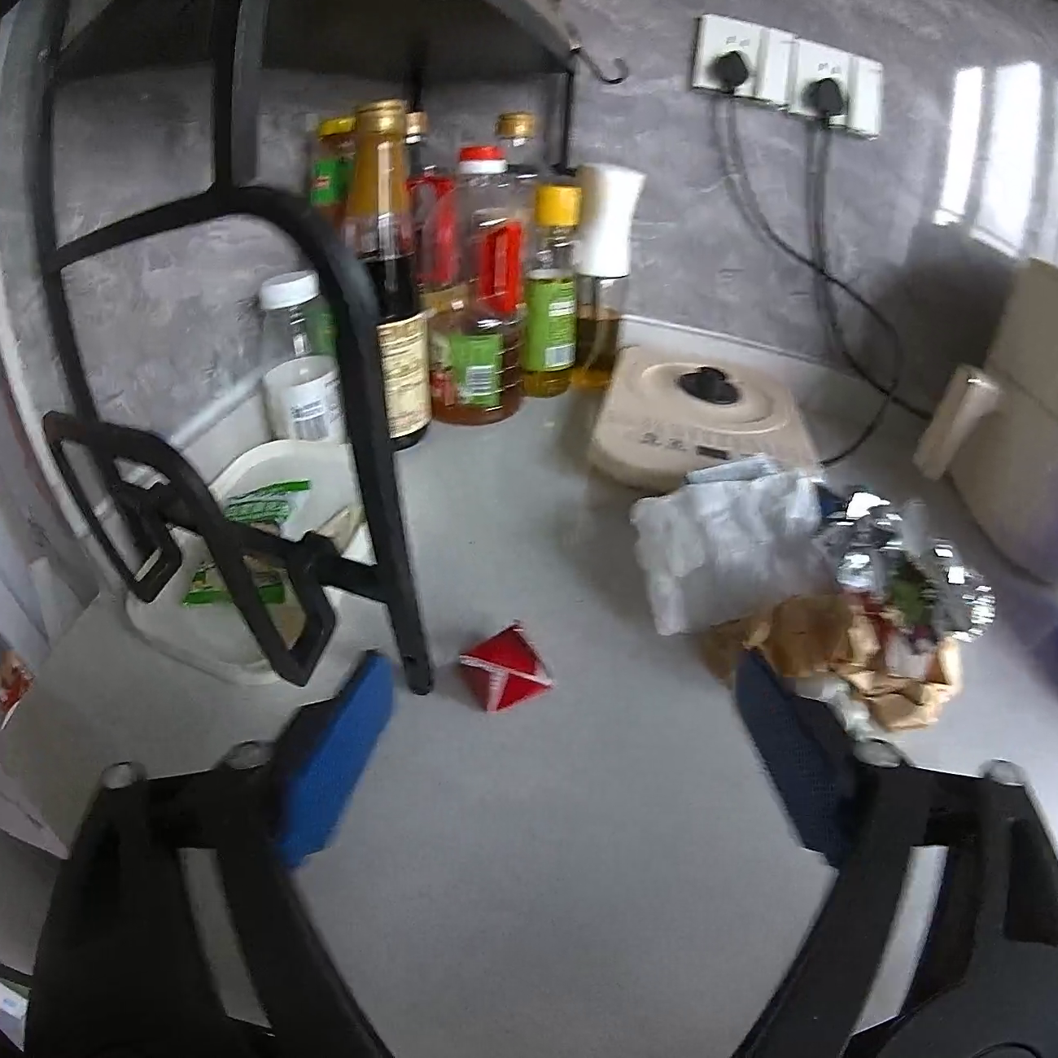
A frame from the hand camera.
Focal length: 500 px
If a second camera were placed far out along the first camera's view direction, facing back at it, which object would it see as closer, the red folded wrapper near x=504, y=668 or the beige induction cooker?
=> the beige induction cooker
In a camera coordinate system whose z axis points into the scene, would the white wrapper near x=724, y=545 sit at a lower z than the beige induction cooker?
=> yes
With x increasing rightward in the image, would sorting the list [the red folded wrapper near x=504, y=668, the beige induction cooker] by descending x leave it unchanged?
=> no
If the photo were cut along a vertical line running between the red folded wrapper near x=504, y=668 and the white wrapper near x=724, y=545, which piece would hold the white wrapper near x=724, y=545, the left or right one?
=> right
